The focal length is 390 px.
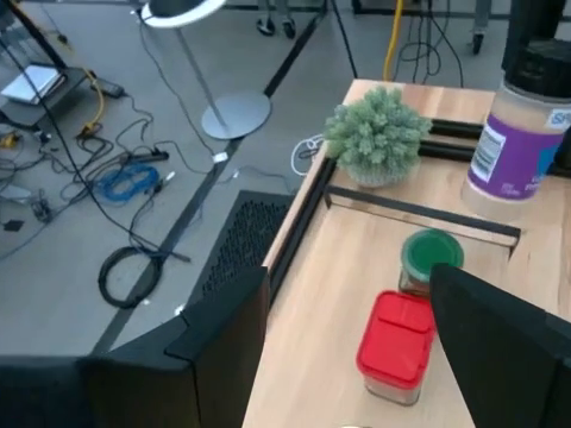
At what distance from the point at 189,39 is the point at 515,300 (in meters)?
3.069

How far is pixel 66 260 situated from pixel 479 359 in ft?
6.763

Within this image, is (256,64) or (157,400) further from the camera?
(256,64)

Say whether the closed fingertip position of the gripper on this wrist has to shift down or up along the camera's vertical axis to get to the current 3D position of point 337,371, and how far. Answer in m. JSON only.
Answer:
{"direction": "down", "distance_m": 0.122}

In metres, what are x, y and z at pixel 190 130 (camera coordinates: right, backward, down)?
(-0.518, -2.184, -0.464)

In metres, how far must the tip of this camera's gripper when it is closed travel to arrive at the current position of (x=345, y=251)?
0.305

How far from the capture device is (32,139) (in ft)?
8.095

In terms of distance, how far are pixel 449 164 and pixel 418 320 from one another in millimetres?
425

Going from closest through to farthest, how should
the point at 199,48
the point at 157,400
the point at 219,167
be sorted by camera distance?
the point at 157,400 < the point at 219,167 < the point at 199,48

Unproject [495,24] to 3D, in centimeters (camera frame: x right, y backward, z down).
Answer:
(119.2, -208.6, -108.0)

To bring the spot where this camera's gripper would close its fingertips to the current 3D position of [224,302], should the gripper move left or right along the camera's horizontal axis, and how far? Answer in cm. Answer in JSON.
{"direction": "left", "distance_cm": 3.2}

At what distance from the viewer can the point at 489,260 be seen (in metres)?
0.363

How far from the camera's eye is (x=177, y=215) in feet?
6.045

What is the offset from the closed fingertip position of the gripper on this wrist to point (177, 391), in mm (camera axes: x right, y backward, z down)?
(-34, 53, 5)

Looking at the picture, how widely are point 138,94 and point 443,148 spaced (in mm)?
2306

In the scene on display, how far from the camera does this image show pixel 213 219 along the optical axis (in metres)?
1.780

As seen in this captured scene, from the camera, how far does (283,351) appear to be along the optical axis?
365mm

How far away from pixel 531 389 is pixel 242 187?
1.816m

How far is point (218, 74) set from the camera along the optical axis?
245.1cm

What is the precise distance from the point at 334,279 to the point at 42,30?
353.2 cm

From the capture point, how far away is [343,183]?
0.641 m

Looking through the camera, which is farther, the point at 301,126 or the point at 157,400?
the point at 301,126

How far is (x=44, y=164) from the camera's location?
2.288 meters

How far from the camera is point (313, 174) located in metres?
0.659

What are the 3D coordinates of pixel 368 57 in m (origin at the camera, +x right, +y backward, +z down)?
(0.488, -2.232, -0.920)

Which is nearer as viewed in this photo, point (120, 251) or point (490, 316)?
point (490, 316)

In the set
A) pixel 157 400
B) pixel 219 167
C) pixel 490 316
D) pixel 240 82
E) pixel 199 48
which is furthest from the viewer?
pixel 199 48
